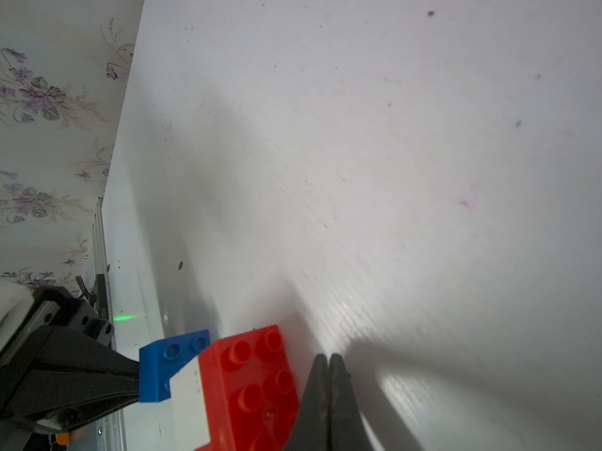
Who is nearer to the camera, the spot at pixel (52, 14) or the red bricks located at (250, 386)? The closer one is the red bricks located at (250, 386).
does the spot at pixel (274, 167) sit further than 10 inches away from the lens no
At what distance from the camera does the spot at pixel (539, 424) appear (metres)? Roughly 0.055 metres from the viewpoint.
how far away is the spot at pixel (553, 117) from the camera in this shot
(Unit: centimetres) Roughly 5.5 centimetres from the viewpoint.
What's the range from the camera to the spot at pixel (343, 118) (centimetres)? 10.1 centimetres from the camera.
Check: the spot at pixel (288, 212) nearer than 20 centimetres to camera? yes
